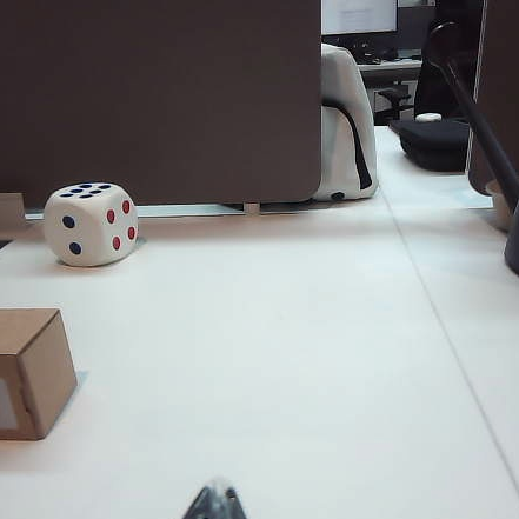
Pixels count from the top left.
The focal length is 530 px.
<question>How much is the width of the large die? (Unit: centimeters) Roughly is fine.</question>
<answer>11cm.</answer>
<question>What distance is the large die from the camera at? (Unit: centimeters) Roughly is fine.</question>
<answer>60cm.</answer>
